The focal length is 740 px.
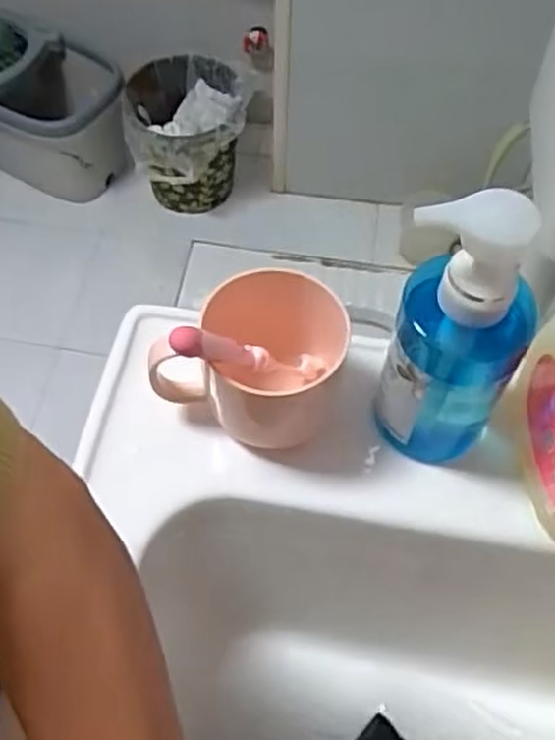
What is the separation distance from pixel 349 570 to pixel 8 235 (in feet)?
5.530

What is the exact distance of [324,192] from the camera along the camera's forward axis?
180.7 centimetres

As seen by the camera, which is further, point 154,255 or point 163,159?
point 154,255

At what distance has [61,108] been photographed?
5.616 feet

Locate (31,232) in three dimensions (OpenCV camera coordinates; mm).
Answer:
(-653, -366, 1918)

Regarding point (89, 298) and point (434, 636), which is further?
point (89, 298)

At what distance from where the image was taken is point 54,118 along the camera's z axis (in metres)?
1.592

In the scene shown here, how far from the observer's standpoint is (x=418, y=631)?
514 millimetres

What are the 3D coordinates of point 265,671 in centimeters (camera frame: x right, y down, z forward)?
(-0.9, 21.3, 53.3)

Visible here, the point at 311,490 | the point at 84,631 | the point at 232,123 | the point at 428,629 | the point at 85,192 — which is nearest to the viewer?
the point at 84,631

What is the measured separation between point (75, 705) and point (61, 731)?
12mm

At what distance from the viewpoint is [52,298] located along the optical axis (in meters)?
1.993

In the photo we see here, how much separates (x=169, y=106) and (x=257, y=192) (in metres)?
0.302

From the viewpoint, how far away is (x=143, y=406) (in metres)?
0.507

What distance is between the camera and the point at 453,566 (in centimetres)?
46.6

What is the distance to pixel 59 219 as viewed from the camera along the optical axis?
1898mm

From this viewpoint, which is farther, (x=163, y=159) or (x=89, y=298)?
(x=89, y=298)

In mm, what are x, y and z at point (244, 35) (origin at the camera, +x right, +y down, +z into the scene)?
(-80, -792, 1707)

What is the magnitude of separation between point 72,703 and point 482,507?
272 mm

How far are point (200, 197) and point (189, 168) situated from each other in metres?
0.123

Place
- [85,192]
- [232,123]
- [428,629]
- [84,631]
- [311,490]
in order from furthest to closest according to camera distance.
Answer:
1. [85,192]
2. [232,123]
3. [428,629]
4. [311,490]
5. [84,631]

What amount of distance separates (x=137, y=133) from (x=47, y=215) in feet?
1.500

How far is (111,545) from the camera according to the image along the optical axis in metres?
0.306
